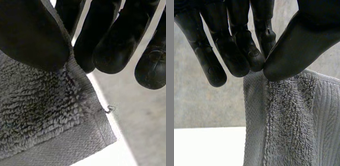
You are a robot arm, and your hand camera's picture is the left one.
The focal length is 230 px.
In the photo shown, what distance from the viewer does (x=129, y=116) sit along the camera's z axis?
0.706 m

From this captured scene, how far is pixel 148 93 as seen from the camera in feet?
2.201

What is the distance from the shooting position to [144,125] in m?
0.685

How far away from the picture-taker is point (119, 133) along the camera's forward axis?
2.318ft

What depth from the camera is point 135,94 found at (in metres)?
0.689

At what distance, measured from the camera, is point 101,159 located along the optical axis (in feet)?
1.854

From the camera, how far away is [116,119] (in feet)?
2.382
